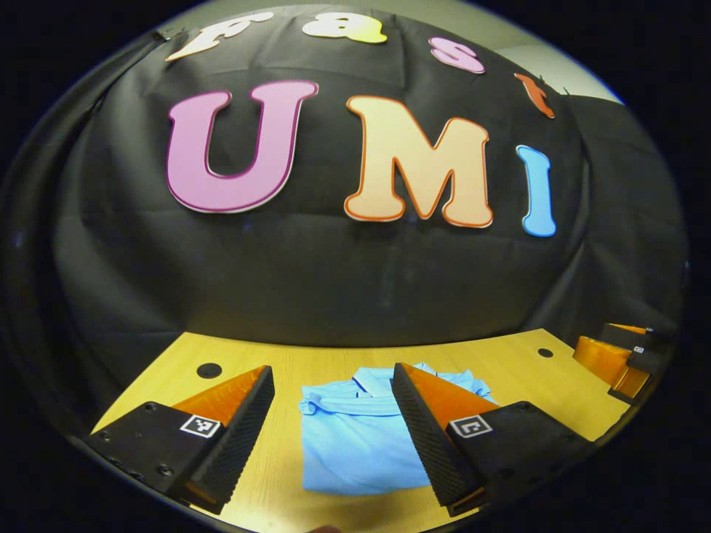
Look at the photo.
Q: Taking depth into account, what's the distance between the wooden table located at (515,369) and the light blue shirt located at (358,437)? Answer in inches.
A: Best guess: 15.2 inches.
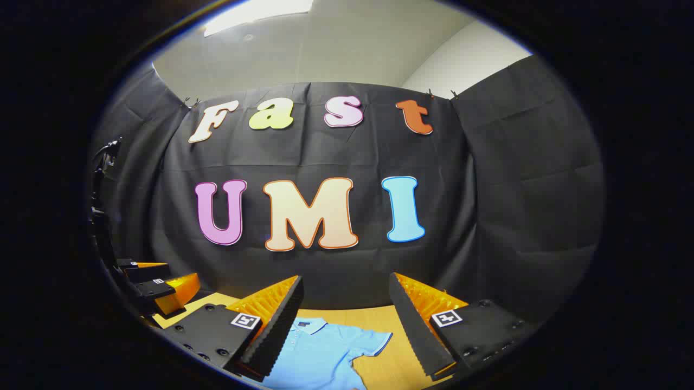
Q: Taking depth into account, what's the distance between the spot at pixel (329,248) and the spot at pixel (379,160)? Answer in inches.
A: Best guess: 18.7 inches.
